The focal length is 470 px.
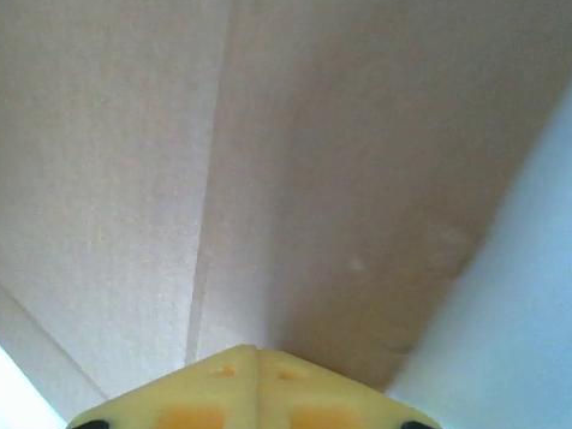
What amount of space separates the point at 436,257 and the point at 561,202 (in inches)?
0.76

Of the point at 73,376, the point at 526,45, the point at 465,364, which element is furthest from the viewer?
the point at 73,376

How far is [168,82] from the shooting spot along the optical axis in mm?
92

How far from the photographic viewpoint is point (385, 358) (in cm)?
8.8

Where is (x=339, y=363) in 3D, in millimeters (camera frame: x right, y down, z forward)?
(10, 29, 96)

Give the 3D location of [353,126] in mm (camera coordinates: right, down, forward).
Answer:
(10, -13, 72)

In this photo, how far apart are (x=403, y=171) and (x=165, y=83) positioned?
51mm

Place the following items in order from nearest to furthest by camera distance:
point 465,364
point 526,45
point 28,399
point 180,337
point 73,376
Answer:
1. point 526,45
2. point 465,364
3. point 180,337
4. point 73,376
5. point 28,399

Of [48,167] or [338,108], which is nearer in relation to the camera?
[338,108]

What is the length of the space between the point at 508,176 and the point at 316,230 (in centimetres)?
3.4

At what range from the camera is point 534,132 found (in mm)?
58

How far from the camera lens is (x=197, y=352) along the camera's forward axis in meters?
0.130

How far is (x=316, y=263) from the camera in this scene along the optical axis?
8.9cm

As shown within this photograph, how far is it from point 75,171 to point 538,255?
116mm

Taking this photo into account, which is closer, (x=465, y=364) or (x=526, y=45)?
(x=526, y=45)

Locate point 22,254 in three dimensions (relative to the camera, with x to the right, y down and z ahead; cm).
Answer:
(-10.7, 1.6, 18.6)

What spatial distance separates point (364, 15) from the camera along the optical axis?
64 mm

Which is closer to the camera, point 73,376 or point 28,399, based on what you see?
point 73,376

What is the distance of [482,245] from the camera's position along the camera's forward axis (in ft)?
0.224

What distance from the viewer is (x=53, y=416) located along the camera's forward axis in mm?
261

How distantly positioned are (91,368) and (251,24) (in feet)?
0.536

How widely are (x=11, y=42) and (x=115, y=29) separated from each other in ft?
0.162

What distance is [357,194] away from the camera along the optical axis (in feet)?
0.252
